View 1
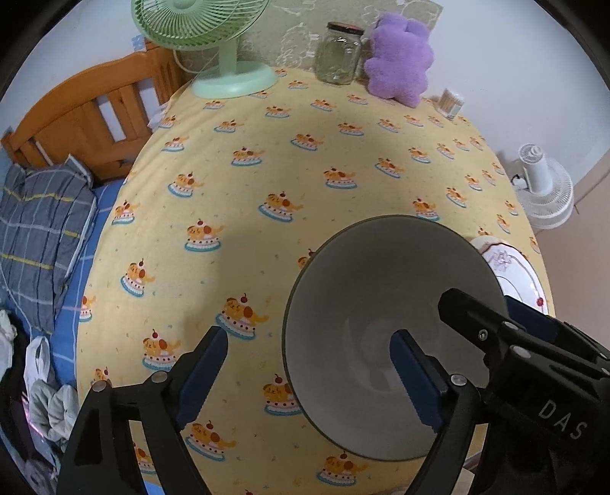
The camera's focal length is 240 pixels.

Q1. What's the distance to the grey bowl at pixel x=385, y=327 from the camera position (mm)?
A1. 134mm

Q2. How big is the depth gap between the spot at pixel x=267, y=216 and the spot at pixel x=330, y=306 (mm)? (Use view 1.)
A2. 108mm

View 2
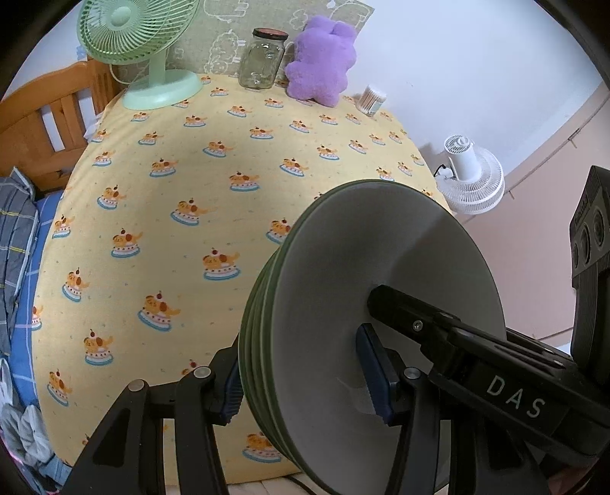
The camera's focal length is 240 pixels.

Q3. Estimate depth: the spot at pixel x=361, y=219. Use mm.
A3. 96mm

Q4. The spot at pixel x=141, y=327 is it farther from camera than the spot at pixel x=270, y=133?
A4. No

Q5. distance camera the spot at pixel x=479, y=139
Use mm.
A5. 677mm

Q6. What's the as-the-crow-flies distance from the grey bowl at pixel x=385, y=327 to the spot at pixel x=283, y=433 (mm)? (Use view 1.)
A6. 122mm

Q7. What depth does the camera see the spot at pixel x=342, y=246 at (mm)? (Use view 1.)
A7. 117mm

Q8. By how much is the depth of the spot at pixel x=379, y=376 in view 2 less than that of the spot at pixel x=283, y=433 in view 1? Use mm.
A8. 74mm

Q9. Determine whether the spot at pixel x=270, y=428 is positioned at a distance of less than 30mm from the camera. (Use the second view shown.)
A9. No

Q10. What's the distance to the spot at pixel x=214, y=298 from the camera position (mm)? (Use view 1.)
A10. 191mm

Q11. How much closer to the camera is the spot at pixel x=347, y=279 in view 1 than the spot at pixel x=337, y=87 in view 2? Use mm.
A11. 266mm

